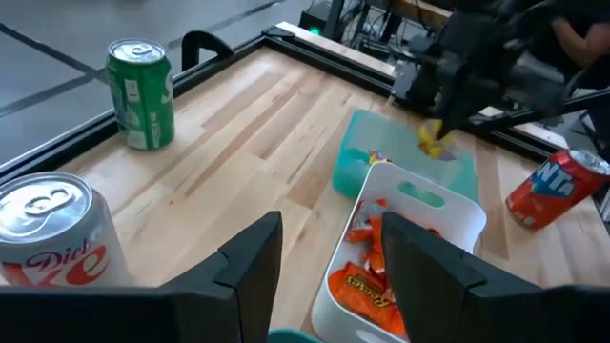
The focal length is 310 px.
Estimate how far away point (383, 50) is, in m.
2.603
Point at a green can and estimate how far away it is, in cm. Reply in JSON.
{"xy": [138, 66], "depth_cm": 31.5}
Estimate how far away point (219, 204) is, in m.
0.365
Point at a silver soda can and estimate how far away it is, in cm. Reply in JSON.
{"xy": [60, 247], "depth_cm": 17.7}
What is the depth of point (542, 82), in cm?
30.6
